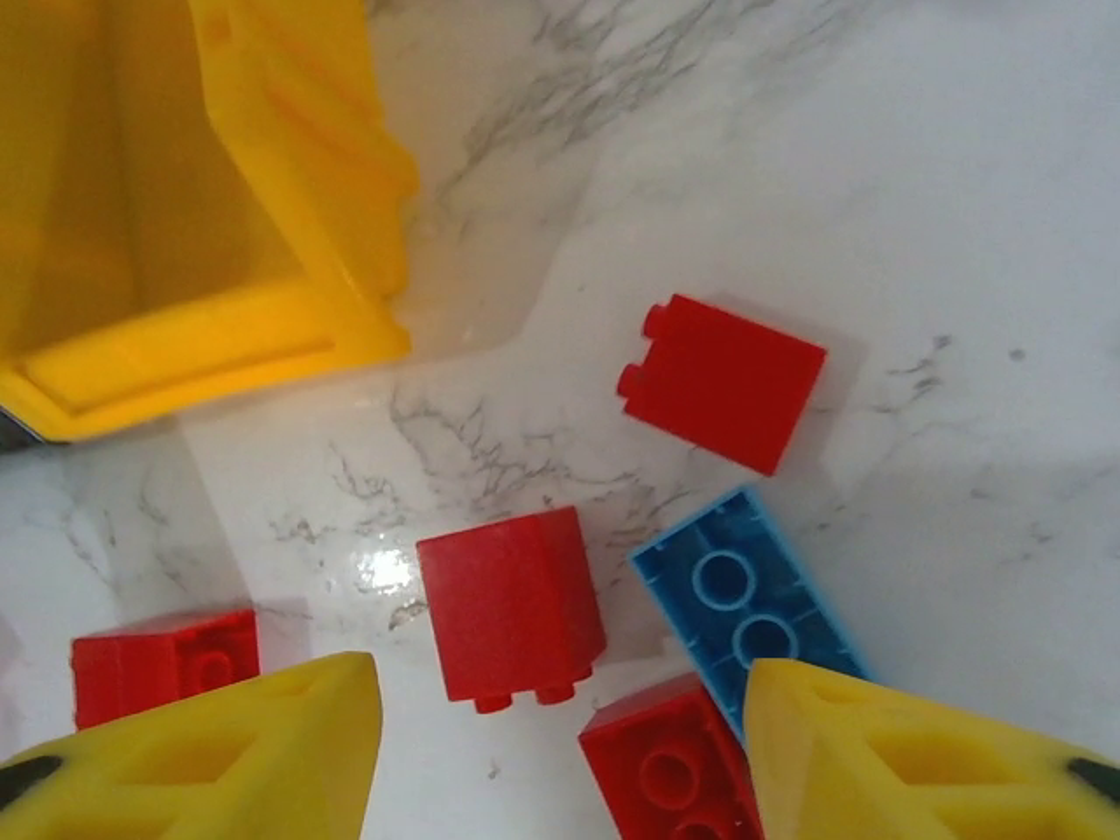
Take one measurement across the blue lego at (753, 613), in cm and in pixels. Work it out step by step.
True size: about 3.0 cm
Edge pixels: (688, 652), (809, 581)
Size in the image = sqrt((809 - 688)^2 + (652 - 581)^2) = 140 px
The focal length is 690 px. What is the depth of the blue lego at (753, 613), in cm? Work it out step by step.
Distance from the camera = focal length * true size / size in the image = 690 * 3.0 / 140 = 14.8 cm
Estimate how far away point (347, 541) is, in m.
0.207
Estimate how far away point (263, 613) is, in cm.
21.5
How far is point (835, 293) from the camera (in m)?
0.167
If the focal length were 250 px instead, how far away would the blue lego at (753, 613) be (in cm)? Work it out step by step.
Distance from the camera = focal length * true size / size in the image = 250 * 3.0 / 140 = 5.4 cm
